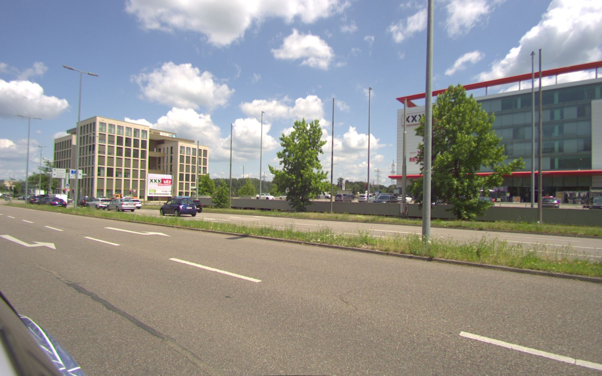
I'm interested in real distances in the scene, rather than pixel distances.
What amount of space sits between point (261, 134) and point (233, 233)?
3662cm

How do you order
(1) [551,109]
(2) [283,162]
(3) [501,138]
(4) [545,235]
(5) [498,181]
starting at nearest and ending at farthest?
(4) [545,235], (3) [501,138], (5) [498,181], (2) [283,162], (1) [551,109]

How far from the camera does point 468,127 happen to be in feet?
76.5

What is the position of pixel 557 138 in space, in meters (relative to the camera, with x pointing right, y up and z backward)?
(55.02, 9.86, -65.80)

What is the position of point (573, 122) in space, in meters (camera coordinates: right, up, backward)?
(57.00, 12.75, -64.24)

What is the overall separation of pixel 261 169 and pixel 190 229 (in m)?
33.9

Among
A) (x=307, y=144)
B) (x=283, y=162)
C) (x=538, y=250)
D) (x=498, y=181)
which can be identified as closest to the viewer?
(x=538, y=250)

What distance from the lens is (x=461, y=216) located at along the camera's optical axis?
2373 cm

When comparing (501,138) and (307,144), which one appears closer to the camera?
(501,138)

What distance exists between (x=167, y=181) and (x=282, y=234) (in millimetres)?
57420

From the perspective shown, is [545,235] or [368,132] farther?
[368,132]

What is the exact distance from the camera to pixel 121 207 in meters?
32.5

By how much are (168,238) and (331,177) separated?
71.7 feet

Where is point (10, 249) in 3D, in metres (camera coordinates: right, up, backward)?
(-7.99, -1.69, -8.73)

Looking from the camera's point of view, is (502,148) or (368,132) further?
(368,132)

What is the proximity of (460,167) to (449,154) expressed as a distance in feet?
4.62

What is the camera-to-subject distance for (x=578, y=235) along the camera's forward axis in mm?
15400

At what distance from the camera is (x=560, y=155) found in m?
65.3

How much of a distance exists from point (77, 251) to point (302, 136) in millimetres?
28691

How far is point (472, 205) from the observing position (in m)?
23.6

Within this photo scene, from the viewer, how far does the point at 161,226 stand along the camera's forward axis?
14729 mm

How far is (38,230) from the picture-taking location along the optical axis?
13630 millimetres

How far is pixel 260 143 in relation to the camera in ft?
153
